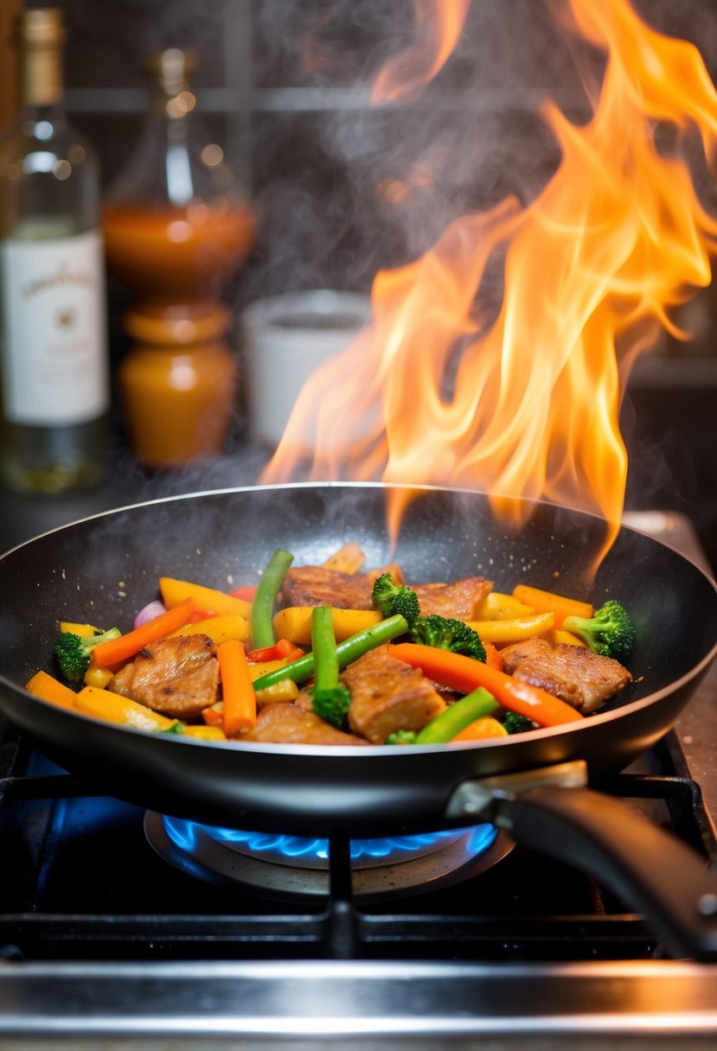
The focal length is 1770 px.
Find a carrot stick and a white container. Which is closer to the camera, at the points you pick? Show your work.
Carrot stick: pixel (490, 680), depth ≈ 65.1 cm
White container: pixel (292, 350), depth ≈ 101.3 cm
Depths: 65.1 < 101.3
Closer to the camera: carrot stick
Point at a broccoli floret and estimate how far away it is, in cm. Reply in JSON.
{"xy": [448, 636], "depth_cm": 67.8}
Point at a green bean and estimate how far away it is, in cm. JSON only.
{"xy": [342, 652], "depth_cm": 68.8}
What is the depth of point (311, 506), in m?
0.81
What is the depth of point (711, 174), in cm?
111.8
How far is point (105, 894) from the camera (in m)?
0.63
